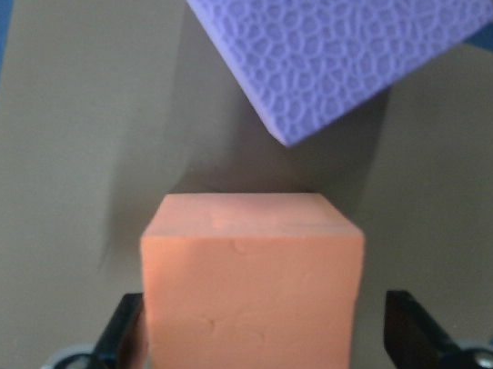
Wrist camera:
> The purple block: how do the jaws need to move on all three axes to get there?
right by 0.007m, up by 0.085m, back by 0.042m
